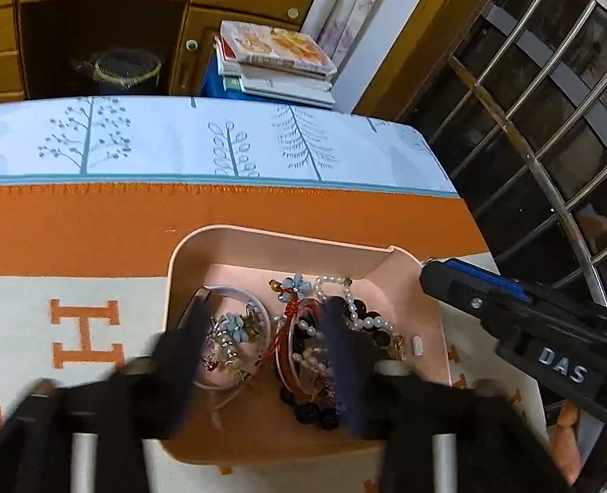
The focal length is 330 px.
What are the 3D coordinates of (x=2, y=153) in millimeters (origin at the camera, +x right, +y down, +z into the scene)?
(-248, -74, 176)

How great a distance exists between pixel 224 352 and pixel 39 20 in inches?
43.31

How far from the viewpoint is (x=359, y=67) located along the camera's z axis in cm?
86.8

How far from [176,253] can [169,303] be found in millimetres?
27

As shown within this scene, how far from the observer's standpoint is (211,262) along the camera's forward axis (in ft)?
0.691

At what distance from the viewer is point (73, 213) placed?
0.615ft

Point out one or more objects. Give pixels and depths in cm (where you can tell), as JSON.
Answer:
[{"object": "metal window grille", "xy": [554, 76]}, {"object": "blue flower charm", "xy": [297, 285], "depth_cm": 21.7}, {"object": "pearl strand", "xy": [346, 283]}, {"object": "pale tree-print cloth", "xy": [156, 145], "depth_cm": 24.7}, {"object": "red bangle", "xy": [288, 343]}, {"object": "pink tray", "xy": [209, 237], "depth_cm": 18.2}]

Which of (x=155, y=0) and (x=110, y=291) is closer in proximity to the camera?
(x=110, y=291)

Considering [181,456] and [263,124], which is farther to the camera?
[263,124]

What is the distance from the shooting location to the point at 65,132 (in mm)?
214

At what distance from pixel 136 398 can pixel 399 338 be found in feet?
0.647

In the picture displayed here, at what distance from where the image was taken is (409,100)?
0.806m

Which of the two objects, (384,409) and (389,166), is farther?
(389,166)

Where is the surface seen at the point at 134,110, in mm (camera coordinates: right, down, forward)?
(-155, -127, 256)

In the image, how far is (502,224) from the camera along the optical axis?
2.017ft

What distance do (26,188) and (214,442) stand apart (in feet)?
0.725

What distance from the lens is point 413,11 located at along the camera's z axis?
0.624 m

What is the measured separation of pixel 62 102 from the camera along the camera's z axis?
22.6cm
